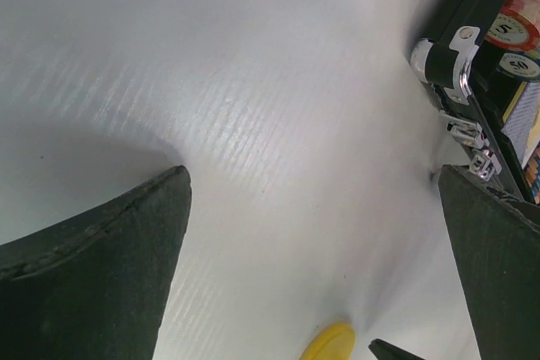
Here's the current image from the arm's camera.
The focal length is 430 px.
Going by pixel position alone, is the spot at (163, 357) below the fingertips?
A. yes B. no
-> A
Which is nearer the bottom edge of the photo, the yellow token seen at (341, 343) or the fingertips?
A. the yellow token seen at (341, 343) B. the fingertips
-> A
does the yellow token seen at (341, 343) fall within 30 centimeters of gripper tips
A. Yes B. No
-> A
